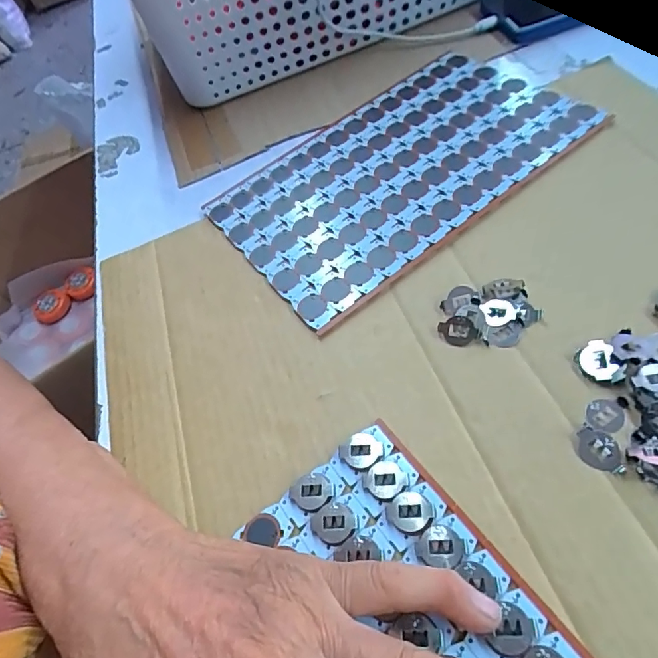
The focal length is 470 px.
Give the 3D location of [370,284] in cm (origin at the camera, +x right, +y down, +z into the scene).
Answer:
(2.5, -2.7, 28.3)

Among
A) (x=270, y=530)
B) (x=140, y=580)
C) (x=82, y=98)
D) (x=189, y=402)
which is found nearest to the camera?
(x=140, y=580)

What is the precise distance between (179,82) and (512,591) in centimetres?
44.0

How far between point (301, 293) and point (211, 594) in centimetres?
16.9

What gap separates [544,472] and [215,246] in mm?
248

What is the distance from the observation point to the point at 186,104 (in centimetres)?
43.6

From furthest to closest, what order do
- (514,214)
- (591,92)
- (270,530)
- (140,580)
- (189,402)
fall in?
(591,92) > (514,214) > (189,402) > (270,530) > (140,580)

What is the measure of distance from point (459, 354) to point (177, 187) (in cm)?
26.5

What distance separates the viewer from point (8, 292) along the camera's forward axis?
0.89 metres

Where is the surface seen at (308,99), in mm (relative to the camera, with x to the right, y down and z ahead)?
(-18, -203, 419)

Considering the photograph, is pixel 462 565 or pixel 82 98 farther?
pixel 82 98

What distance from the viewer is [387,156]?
0.35 m

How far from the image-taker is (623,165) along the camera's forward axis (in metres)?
0.32

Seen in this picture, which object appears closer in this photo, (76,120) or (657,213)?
(657,213)

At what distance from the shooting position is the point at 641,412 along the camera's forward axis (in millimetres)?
215

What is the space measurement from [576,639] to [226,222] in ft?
1.00

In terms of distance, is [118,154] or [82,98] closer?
[118,154]

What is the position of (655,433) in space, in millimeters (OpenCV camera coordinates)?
(143, 46, 208)

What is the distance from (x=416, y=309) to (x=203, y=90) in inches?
11.35

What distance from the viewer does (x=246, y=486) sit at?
0.24 meters

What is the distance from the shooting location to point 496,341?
0.826ft

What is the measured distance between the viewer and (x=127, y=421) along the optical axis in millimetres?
273

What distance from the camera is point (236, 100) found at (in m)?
0.43
